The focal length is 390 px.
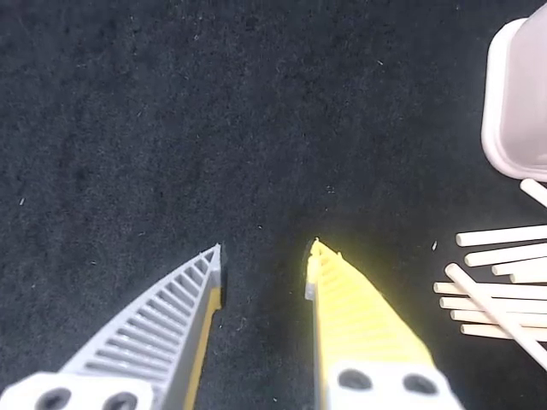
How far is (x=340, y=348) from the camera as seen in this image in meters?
0.090

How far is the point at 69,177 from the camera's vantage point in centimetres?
17.1

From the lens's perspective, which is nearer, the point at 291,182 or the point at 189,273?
the point at 189,273

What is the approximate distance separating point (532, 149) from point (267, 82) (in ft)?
0.365

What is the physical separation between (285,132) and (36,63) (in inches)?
4.62

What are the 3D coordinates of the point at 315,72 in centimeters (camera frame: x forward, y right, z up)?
(17.6, 2.3, 5.8)

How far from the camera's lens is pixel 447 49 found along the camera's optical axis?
0.580 ft

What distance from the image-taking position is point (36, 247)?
168 mm

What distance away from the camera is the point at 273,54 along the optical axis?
17.7 cm

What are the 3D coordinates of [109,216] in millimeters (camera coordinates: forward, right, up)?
(169, -67, -7)

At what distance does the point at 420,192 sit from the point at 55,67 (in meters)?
0.172

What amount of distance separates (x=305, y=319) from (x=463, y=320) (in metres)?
0.066

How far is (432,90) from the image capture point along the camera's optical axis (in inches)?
6.89

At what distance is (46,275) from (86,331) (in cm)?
3.0

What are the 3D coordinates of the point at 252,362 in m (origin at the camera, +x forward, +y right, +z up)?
(0.163, -0.005, -0.068)

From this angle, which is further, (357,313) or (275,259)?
(275,259)

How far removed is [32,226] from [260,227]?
99mm

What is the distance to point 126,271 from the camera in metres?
0.167

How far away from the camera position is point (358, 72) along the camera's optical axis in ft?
0.577

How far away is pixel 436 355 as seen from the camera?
0.163 meters
